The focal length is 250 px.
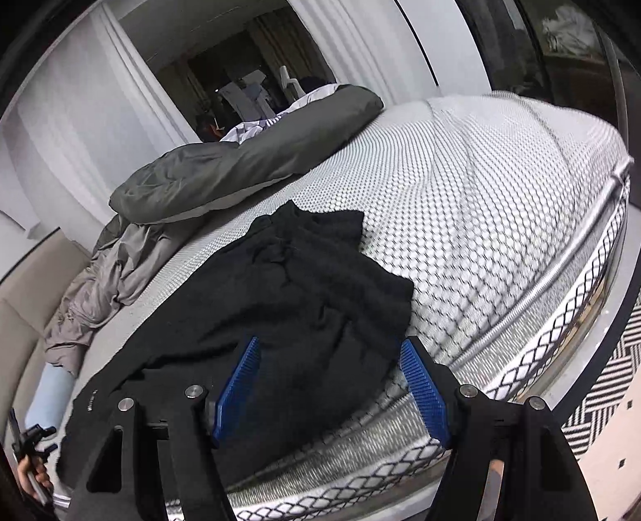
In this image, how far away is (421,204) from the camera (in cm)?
27.4

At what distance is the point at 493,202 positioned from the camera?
0.209m

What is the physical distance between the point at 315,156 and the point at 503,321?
56.3 cm

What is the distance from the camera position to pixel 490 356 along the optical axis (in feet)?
0.521

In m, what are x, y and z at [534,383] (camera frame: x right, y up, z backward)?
(0.170, -0.094, -0.132)

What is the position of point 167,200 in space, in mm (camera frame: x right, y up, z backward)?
(-432, 175, -620)

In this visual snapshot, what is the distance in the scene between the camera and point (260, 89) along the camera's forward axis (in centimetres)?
317.3

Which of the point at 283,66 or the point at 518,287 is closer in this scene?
the point at 518,287

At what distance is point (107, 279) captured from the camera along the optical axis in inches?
28.33

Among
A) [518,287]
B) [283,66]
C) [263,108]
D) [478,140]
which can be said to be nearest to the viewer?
[518,287]

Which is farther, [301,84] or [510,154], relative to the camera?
[301,84]

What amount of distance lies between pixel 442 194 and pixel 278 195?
1.364 feet

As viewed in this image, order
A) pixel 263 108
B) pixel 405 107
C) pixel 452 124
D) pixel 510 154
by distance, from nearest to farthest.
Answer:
pixel 510 154 → pixel 452 124 → pixel 405 107 → pixel 263 108

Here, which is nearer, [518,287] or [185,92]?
[518,287]

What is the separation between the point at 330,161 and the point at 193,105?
3.596 metres

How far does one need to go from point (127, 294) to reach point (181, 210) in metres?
0.412

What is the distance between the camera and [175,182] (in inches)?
24.89

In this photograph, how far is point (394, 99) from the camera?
5.798 ft

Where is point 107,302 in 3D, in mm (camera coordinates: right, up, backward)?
(-838, -150, -742)

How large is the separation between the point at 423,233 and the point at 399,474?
0.707 ft

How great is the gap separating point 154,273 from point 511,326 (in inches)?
37.06

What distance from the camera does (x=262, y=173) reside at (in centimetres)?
58.3

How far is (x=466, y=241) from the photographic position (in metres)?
0.200
